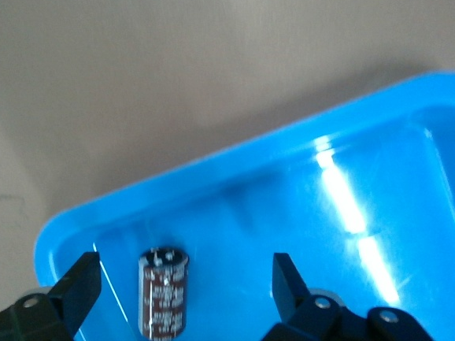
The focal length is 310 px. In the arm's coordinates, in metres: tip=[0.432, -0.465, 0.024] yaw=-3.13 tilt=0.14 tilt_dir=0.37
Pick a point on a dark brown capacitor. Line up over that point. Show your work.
Dark brown capacitor: at (162, 292)
Spot straight below the gripper: (194, 249)
Offset right in the picture ~ -0.016 m
Offset up in the picture ~ -0.019 m
Picture right, in the arm's axes = (cos(yaw), sin(yaw)) = (cos(-3.13), sin(-3.13)) = (-1.000, -0.012)
Picture up, in the arm's axes = (-sin(yaw), cos(yaw)) = (0.012, -1.000)
Move = offset right * picture right + offset up * picture up = -0.016 * (-1.000, -0.012) + (-0.019) * (0.012, -1.000) = (0.016, 0.019) m
Goal = tip + move = (0.432, -0.465) + (0.016, 0.019) = (0.448, -0.446) m
Length of the move = sqrt(0.016**2 + 0.019**2) = 0.025 m
Lined up before moving (within 0.02 m)? 0.025 >= 0.02, so no
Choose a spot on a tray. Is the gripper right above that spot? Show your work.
Tray: at (227, 169)
Spot straight below the gripper: (194, 249)
Offset right in the picture ~ 0.024 m
Offset up in the picture ~ 0.056 m
Picture right, in the arm's axes = (cos(yaw), sin(yaw)) = (cos(-3.13), sin(-3.13)) = (-1.000, -0.012)
Picture up, in the arm's axes = (-sin(yaw), cos(yaw)) = (0.012, -1.000)
Move = offset right * picture right + offset up * picture up = 0.024 * (-1.000, -0.012) + 0.056 * (0.012, -1.000) = (-0.023, -0.056) m
Goal = tip + move = (0.432, -0.465) + (-0.023, -0.056) = (0.409, -0.521) m
Length of the move = sqrt((-0.023)**2 + (-0.056)**2) = 0.061 m
Lined up (within 0.02 m)? 0.061 >= 0.02, so no
